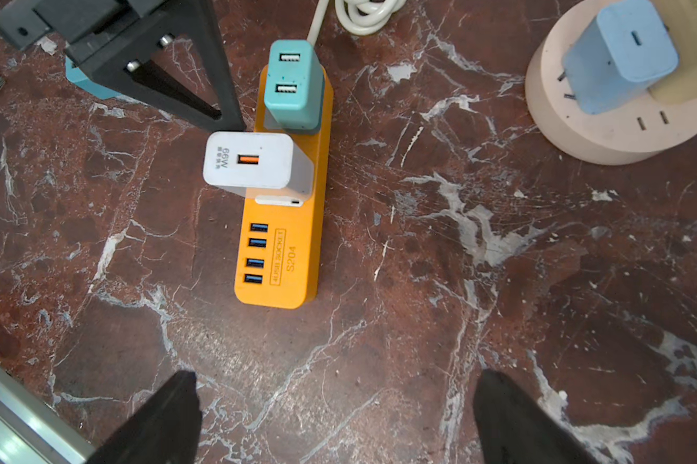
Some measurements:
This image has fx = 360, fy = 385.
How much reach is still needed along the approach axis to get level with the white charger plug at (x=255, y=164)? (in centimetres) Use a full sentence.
The forward offset of the white charger plug at (x=255, y=164) from the gripper's fingertips along the approach axis is 11.3 cm.
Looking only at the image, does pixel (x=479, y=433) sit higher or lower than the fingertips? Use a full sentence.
In the image, pixel (x=479, y=433) appears lower than the fingertips.
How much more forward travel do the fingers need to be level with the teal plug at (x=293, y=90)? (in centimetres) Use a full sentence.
The forward distance from the fingertips along the tool axis to the teal plug at (x=293, y=90) is 14.0 cm.
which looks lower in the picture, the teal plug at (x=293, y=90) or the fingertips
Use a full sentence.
The fingertips are lower in the picture.
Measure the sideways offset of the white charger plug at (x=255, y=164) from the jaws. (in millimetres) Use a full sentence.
The left-right offset of the white charger plug at (x=255, y=164) with respect to the end effector is 46 mm left.
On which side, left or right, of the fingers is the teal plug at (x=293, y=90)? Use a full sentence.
To bring the tool in line with the teal plug at (x=293, y=90), nudge it left.
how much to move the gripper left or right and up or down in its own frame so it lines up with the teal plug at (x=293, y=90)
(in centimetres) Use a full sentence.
In gripper coordinates, pointing the fingers straight at the teal plug at (x=293, y=90) calls for a shift of 2.6 cm left and 4.2 cm up.
